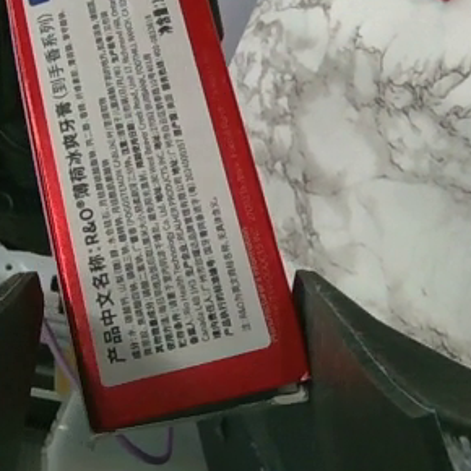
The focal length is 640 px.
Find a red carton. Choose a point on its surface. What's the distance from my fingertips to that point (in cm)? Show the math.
Where the fingertips would meet: pixel (165, 284), depth: about 14.9 cm
Red carton: pixel (174, 285), depth: about 12.8 cm
Forward = object depth - fingertip depth = 12.8 - 14.9 = -2.1 cm
Right of the fingertips: about 0.3 cm
Down from the fingertips: about -0.3 cm
Distance = sqrt(forward^2 + right^2 + down^2) = sqrt((-2.1)^2 + 0.3^2 + (-0.3)^2) = 2.1 cm
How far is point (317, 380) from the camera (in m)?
0.116
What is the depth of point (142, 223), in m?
0.131
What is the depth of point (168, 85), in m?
0.137
